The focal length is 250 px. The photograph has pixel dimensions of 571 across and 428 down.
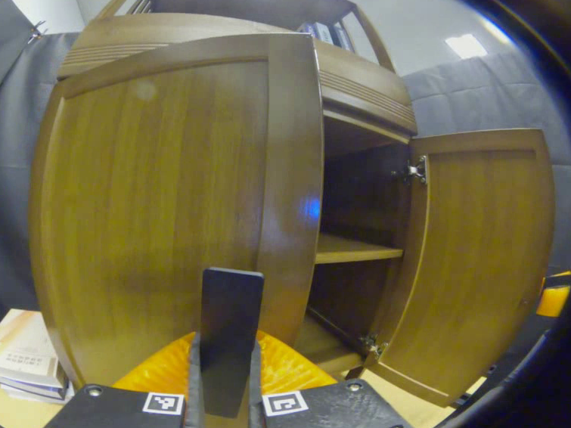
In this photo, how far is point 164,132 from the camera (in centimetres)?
12.5

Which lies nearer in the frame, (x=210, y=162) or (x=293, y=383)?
(x=293, y=383)

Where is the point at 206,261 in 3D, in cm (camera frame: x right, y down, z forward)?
(-4.4, 3.1, 12.8)

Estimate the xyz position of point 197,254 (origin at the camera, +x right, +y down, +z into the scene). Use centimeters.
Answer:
(-4.9, 2.6, 12.8)

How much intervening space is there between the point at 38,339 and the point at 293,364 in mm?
618

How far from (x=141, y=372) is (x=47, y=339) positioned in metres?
0.555

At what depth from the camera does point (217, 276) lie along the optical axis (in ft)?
0.314

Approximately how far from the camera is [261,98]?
0.428 feet

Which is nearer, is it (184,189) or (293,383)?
(293,383)

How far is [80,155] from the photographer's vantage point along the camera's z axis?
0.395 ft

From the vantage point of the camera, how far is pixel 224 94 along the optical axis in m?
0.128

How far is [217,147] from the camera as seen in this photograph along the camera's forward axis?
12.7 centimetres

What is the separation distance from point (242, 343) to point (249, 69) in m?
0.177

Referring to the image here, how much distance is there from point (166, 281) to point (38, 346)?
1.752ft

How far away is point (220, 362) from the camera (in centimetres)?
9.2

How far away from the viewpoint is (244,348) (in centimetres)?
9.4

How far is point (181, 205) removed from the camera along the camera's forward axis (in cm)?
12.6

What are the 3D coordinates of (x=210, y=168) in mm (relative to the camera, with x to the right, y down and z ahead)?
(-41, -29, 127)

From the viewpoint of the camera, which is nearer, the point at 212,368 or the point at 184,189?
the point at 212,368

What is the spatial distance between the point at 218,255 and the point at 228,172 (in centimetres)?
5.3
